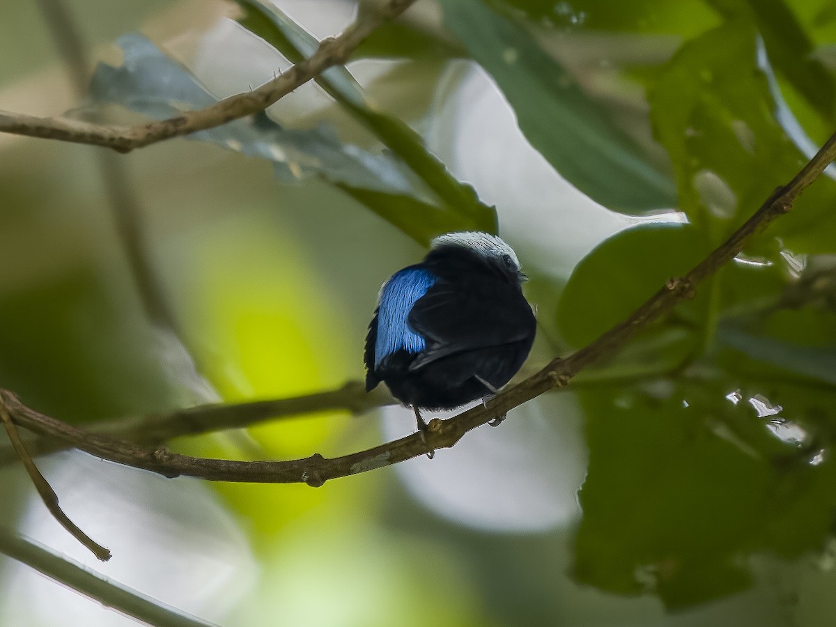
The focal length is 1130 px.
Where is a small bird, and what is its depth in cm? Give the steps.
Pixel: (451, 325)
Endpoints: (396, 397), (508, 246)
Span in the image = sqrt((508 - 396)**2 + (397 - 246)**2) = 188 px
True span ~ 6.0 cm
Depth = focal length * true span / span in the image = 1130 * 6.0 / 188 = 36.1 cm
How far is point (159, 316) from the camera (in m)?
0.476
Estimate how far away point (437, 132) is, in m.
0.492
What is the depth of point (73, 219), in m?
0.466
